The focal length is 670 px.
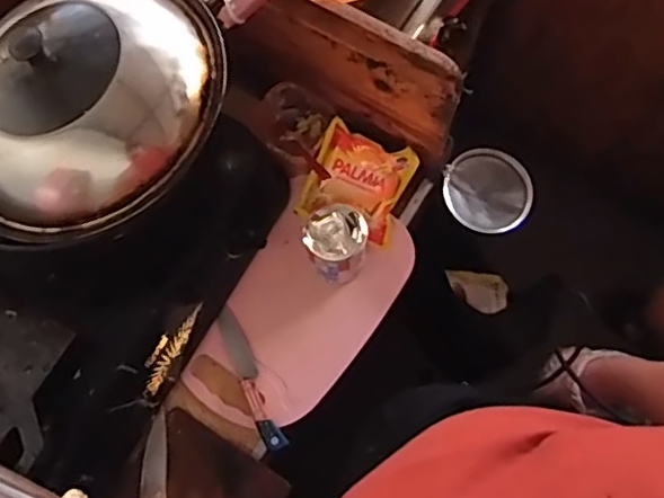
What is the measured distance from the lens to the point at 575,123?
1.473m

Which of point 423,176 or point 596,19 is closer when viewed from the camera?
point 423,176

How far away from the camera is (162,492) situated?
0.802 m

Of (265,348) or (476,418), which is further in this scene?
(265,348)

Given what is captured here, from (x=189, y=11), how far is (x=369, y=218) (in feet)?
1.117

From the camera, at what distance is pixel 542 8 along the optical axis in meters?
1.293

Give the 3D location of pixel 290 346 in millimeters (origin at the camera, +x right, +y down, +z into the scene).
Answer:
(-53, 125, 859)

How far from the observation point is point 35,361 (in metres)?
0.710

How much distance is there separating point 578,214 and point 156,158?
1.187m

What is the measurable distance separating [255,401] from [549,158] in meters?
1.028

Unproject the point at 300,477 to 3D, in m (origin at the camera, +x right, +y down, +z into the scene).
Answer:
(-0.062, 0.451, 1.325)

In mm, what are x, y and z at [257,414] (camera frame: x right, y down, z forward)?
(-92, 203, 825)

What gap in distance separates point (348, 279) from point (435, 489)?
1.469 ft

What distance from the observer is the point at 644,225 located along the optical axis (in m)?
1.527

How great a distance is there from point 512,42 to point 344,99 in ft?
2.231

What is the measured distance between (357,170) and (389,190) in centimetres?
5.0

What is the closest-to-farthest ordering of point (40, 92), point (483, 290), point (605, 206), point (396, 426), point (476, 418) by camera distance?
point (476, 418) → point (40, 92) → point (396, 426) → point (483, 290) → point (605, 206)

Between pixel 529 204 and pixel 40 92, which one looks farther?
pixel 529 204

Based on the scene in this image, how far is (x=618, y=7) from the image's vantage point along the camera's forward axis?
3.969 feet

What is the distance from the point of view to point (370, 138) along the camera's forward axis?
90.3cm

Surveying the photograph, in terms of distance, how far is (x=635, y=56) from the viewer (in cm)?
127.8

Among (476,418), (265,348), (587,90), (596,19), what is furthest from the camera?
(587,90)

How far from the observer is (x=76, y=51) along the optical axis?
25.89 inches
